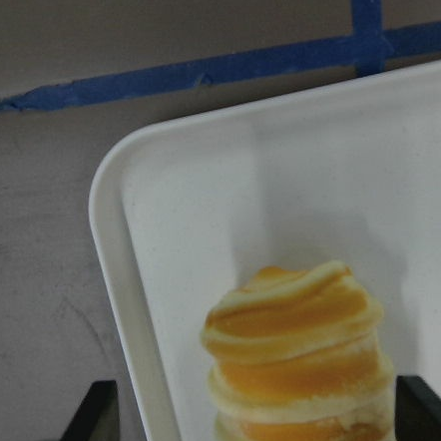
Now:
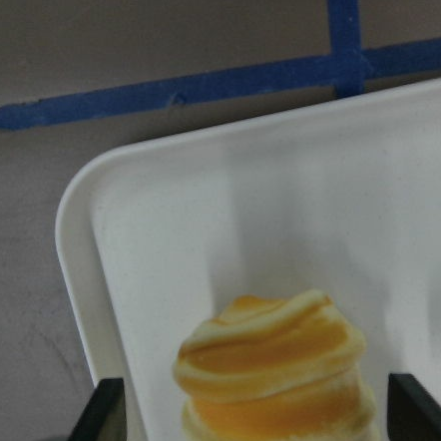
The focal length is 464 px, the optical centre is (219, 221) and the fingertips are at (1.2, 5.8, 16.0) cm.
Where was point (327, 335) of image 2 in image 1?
[348, 302]
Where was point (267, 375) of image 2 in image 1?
[291, 339]
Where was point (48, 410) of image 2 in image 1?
[78, 379]
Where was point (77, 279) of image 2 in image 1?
[108, 253]
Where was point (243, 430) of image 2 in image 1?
[268, 390]
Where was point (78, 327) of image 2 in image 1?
[110, 299]
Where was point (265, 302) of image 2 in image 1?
[289, 272]
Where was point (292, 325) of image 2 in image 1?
[315, 293]
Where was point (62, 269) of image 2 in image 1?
[95, 244]
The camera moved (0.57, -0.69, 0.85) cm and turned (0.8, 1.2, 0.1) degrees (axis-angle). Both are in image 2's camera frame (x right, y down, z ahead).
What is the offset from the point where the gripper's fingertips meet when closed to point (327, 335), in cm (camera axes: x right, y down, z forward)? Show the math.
Match in image 1: (348, 302)
Lens distortion: small
With the camera's turn undone = (348, 302) rotated by (-0.8, -1.2, -0.1) degrees = (338, 308)
Disparity in y = 308 - 335 = -27 px
Pixels from centre = 308 - 221 = 87 px
Depth = (focal length * move down - pixels from centre * move ahead) / disparity = (464 * (-0.69) - 87 * 0.85) / (-27) = (-320.16 - 73.95) / (-27) = -394.11 / (-27) = 14.6 cm
Right of the camera = (x - centre x) * depth / focal length = (327 - 219) * 14.6 / 464 = 3.4 cm
Down from the camera = (y - centre y) * depth / focal length = (335 - 221) * 14.6 / 464 = 3.6 cm
Offset = (right, down, depth) - fingertips = (3.4, 3.6, 14.6) - (1.2, 5.8, 16.0) = (2.2, -2.2, -1.4) cm
If I closed now, would that point be between the fingertips? no
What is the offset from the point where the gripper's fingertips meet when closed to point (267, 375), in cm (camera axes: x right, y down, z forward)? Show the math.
Match in image 1: (291, 339)
Lens distortion: small
With the camera's turn undone = (291, 339) rotated by (-0.8, -1.2, -0.1) degrees = (282, 345)
Disparity in y = 345 - 375 = -30 px
Pixels from centre = 345 - 221 = 124 px
Depth = (focal length * move down - pixels from centre * move ahead) / disparity = (464 * (-0.69) - 124 * 0.85) / (-30) = (-320.16 - 105.4) / (-30) = -425.56 / (-30) = 14.2 cm
Right of the camera = (x - centre x) * depth / focal length = (267 - 219) * 14.2 / 464 = 1.5 cm
Down from the camera = (y - centre y) * depth / focal length = (375 - 221) * 14.2 / 464 = 4.7 cm
Offset = (right, down, depth) - fingertips = (1.5, 4.7, 14.2) - (1.2, 5.8, 16.0) = (0.3, -1.1, -1.8) cm
If I closed now, would that point be between the fingertips? maybe
